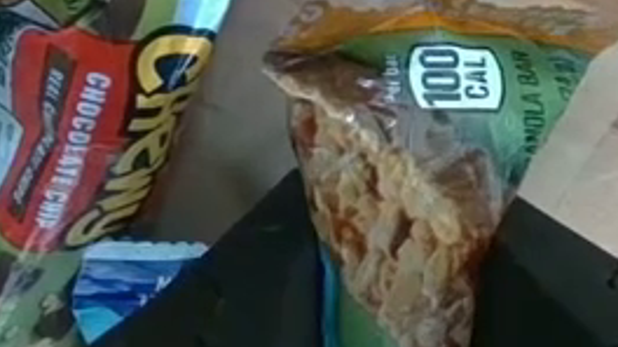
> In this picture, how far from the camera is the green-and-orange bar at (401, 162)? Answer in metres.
approx. 0.08 m
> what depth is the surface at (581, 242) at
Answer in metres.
approx. 0.08 m
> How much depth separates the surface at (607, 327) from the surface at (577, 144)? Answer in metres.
approx. 0.04 m
